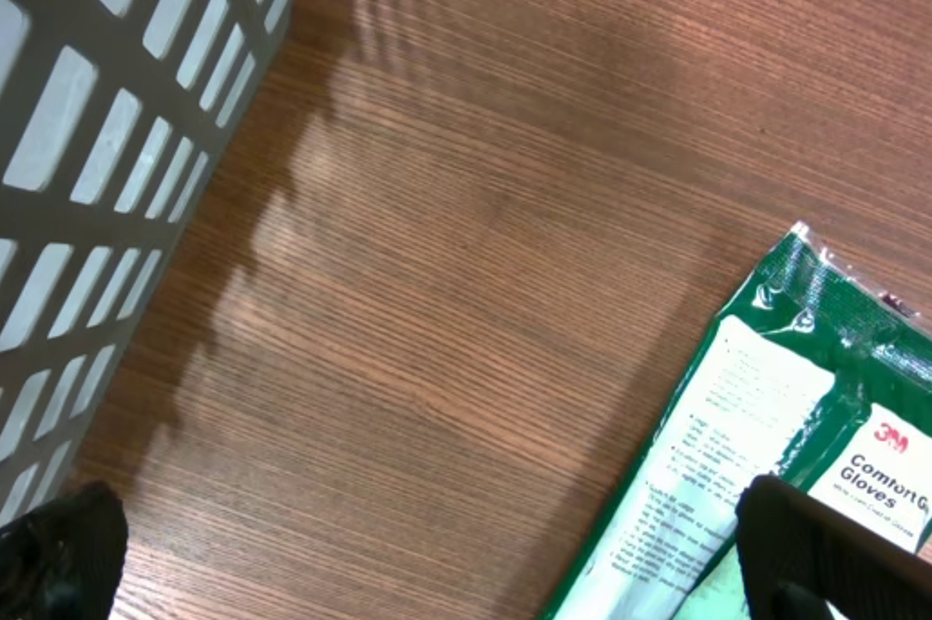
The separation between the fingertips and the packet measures 223 mm.
